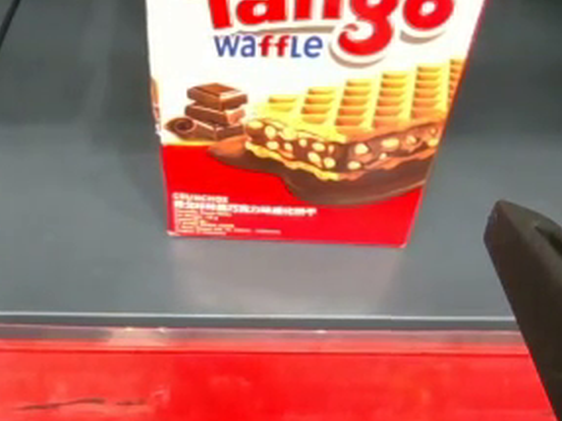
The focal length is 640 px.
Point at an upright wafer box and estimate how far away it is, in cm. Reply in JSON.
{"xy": [327, 60], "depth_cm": 19.7}
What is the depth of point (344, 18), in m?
0.19
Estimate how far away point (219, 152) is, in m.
0.23
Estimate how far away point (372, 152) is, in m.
0.22
